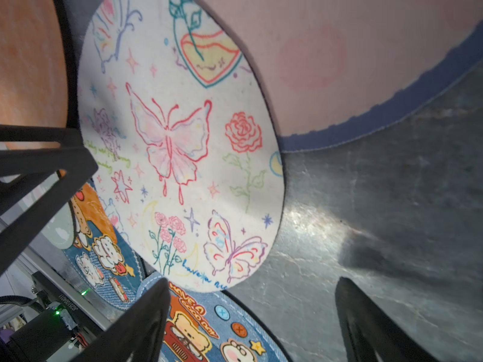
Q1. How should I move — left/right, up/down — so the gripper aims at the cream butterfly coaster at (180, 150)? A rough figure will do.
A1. The lateral and vertical move bringing the gripper in line with the cream butterfly coaster at (180, 150) is 4 centimeters to the left and 5 centimeters up.

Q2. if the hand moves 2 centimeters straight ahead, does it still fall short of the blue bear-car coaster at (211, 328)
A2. yes

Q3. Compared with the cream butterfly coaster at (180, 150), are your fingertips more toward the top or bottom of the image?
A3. The fingertips are nearer the bottom of the image than the cream butterfly coaster at (180, 150).

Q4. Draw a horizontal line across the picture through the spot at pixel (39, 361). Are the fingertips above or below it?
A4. In the picture, the fingertips are above the spot at pixel (39, 361).

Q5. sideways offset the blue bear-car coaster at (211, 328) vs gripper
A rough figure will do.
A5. The side-to-side move that centers the gripper on the blue bear-car coaster at (211, 328) is 3 centimeters to the left.

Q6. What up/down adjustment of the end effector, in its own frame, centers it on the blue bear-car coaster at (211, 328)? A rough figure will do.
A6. In the gripper frame, the vertical correction needed to align with the blue bear-car coaster at (211, 328) is 10 centimeters down.

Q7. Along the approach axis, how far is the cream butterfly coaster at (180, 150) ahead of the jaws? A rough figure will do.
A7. Ignoring sideways offset, the cream butterfly coaster at (180, 150) is ahead of the fingertips along the gripper's pointing direction by 5 centimeters.

